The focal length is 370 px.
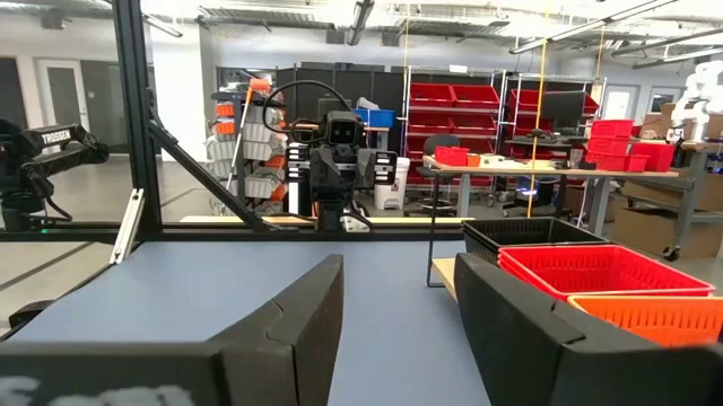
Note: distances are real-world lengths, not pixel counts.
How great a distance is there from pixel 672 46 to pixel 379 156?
5.978 metres

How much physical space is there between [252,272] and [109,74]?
14.466ft

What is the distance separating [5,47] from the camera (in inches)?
146.53

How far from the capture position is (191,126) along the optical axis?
4.920 m

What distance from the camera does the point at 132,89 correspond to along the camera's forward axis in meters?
0.643

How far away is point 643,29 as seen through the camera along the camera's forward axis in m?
4.399

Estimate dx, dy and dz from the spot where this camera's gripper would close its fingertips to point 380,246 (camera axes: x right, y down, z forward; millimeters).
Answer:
(23, 66, 621)

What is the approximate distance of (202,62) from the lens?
4.778m

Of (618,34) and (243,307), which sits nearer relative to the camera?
(243,307)

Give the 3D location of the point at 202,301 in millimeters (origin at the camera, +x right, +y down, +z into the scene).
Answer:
(-217, 132, 490)

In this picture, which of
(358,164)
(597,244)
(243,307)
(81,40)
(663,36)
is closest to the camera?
(597,244)

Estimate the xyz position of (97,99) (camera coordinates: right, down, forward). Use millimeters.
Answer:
(-2871, -1130, 3901)

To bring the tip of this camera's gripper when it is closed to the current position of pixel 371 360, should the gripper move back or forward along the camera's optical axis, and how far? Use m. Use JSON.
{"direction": "forward", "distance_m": 0.277}

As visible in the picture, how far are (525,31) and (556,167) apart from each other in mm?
2812

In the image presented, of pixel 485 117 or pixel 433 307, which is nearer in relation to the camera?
pixel 433 307

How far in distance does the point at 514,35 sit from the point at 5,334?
5.398 metres

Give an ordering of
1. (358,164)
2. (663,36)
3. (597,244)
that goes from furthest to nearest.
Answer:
1. (663,36)
2. (358,164)
3. (597,244)

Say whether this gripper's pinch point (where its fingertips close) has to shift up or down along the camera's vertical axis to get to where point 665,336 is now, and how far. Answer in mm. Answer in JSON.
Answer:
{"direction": "down", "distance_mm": 90}

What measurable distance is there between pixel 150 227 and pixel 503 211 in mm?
3845

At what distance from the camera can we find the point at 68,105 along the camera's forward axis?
3884 mm

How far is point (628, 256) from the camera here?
0.390 metres

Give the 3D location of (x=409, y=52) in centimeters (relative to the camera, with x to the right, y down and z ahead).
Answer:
(60.7, -199.2, 476.3)

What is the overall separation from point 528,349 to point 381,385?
1.048ft

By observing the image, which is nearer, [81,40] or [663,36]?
[81,40]

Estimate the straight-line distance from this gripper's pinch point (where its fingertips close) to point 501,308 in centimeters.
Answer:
3.8

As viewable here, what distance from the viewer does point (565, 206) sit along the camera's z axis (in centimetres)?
381.0

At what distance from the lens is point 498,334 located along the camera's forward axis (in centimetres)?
7.8
